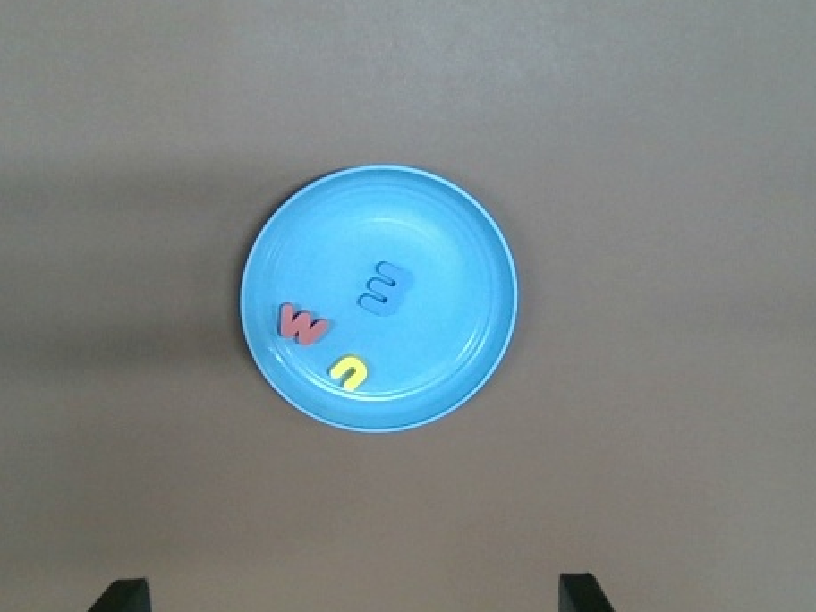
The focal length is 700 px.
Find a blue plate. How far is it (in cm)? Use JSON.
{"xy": [446, 251], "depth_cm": 50.2}
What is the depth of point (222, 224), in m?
0.484
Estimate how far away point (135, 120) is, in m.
0.456
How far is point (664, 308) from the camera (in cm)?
54.3
